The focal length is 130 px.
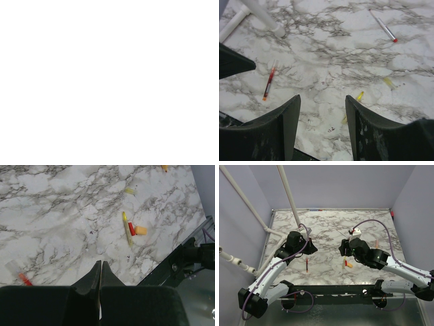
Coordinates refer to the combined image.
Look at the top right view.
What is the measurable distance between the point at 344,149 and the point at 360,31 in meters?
0.35

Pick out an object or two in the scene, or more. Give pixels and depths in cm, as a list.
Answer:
- slim grey pen (383, 26): 38.7 cm

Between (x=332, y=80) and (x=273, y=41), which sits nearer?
(x=332, y=80)

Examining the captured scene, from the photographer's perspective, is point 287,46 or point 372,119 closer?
point 372,119

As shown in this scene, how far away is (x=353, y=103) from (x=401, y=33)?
36.5cm

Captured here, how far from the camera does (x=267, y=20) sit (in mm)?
374

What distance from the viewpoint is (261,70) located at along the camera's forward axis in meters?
0.46

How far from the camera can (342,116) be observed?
1.218 feet

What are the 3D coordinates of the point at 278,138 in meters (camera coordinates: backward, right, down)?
(-0.086, -0.032, 0.038)

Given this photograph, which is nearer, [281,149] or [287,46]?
[281,149]

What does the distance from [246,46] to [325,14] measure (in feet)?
1.03

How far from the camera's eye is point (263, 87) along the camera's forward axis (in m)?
0.44

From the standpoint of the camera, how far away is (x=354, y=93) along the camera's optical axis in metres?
0.38

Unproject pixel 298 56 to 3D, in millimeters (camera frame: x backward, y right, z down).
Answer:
(-435, -97, -83)

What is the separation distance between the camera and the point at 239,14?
0.49m

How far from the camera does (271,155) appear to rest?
0.07 metres

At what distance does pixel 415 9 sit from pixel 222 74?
0.51 m

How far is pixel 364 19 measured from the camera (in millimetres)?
410
